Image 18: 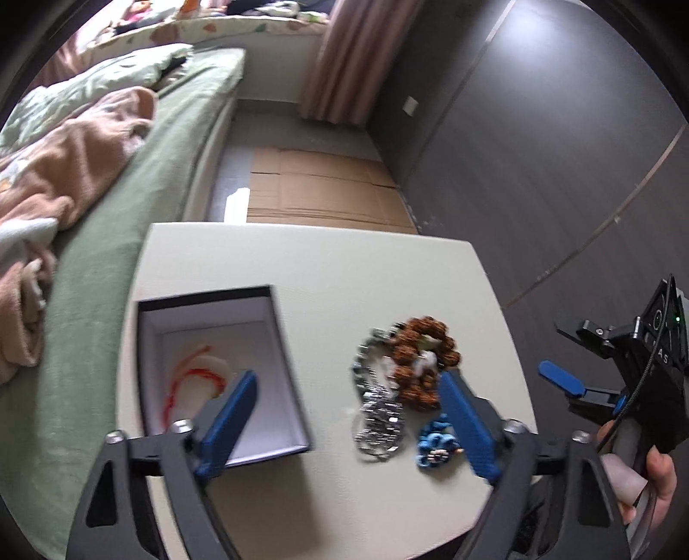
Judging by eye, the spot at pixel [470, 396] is 87 mm from the camera.
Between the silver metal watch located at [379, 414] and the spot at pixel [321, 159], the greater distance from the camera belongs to the spot at pixel [321, 159].
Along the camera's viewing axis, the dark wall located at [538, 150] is 479 mm out.
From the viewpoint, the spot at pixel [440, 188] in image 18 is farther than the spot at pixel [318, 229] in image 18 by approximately 591 mm.
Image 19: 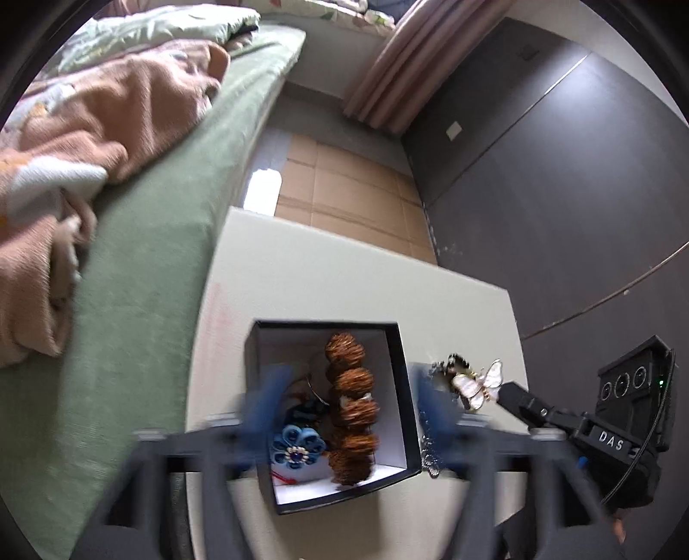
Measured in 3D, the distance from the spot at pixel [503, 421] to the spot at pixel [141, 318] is 407 mm.
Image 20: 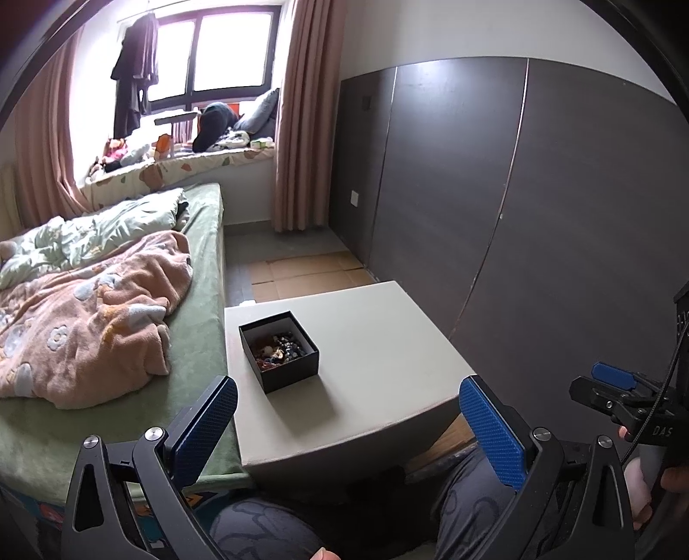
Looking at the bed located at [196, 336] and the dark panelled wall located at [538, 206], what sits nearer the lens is the bed.
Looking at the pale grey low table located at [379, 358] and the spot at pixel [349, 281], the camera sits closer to the pale grey low table located at [379, 358].
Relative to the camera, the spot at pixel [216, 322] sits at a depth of 518 mm.
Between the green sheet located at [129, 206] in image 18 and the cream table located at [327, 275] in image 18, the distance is 268 mm.
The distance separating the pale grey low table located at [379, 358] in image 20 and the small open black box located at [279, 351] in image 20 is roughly 183 mm.
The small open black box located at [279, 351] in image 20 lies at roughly 431 mm from the camera.
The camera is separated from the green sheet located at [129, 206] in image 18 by 232 mm.
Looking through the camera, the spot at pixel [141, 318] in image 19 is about 157 mm away.
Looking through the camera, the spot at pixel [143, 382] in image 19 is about 141 mm away.
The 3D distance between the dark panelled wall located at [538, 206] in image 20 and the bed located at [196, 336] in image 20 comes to 890 mm.
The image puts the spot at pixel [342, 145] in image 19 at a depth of 1139 mm.
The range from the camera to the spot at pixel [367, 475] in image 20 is 575 mm.
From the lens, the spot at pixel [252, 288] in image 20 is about 1339 mm away.
